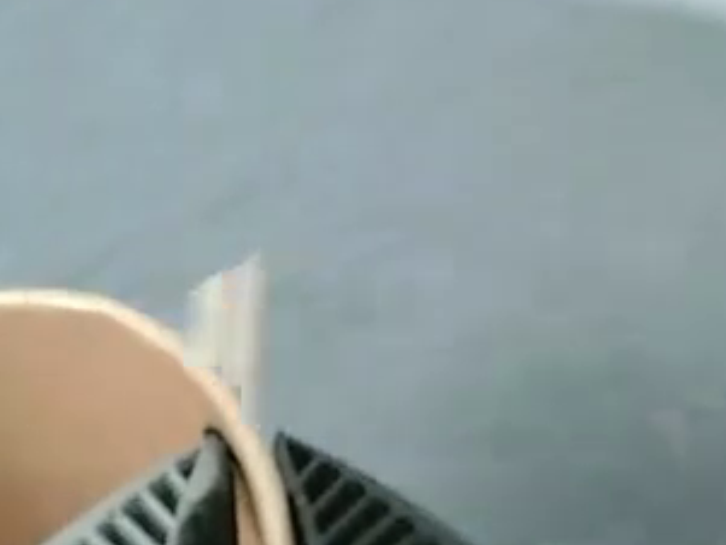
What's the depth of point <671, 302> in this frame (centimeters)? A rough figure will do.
41 cm
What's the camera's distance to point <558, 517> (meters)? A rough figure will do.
0.37 m
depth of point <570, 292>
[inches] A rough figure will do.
16 in
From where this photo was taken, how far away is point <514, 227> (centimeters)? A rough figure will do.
42 cm
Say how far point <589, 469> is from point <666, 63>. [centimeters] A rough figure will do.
18 cm
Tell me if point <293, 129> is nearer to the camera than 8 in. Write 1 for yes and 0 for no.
0
